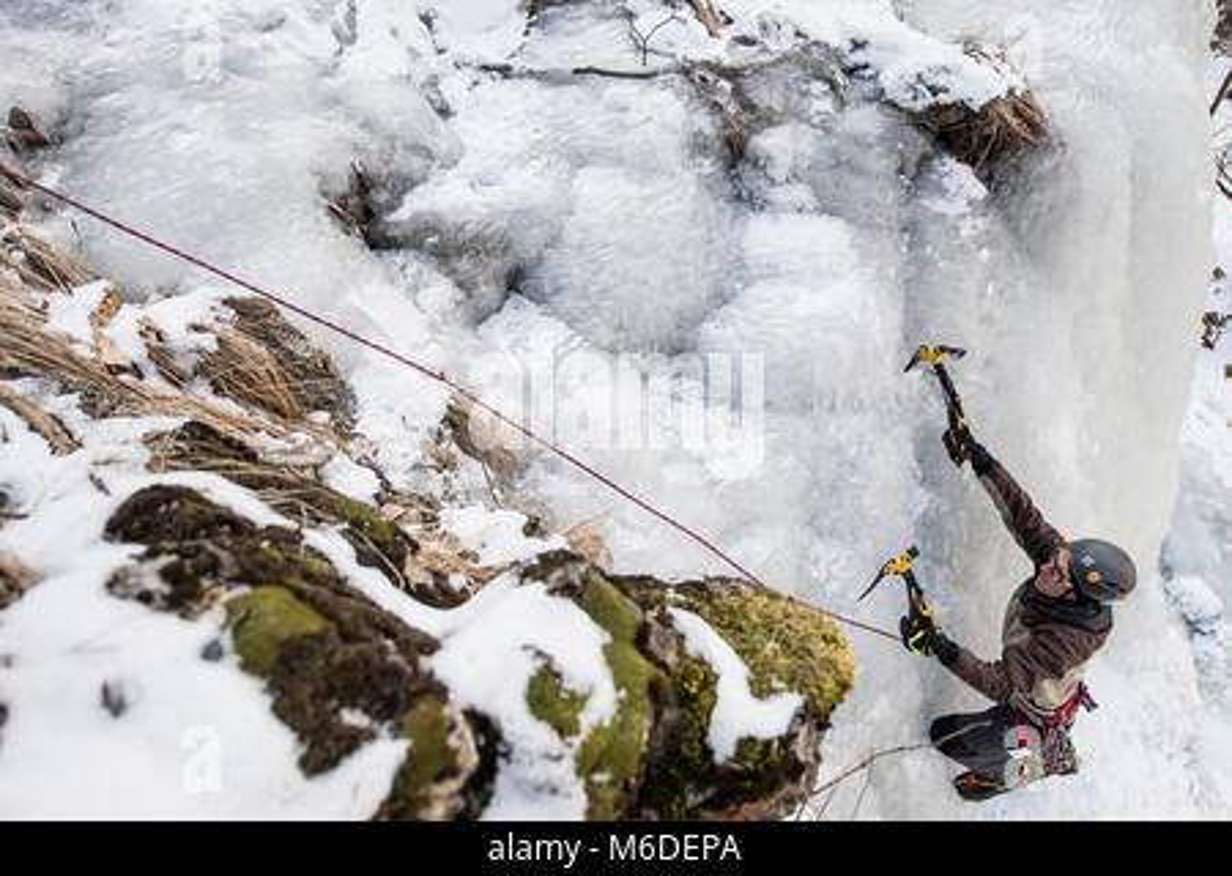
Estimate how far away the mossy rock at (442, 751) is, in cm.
120.5
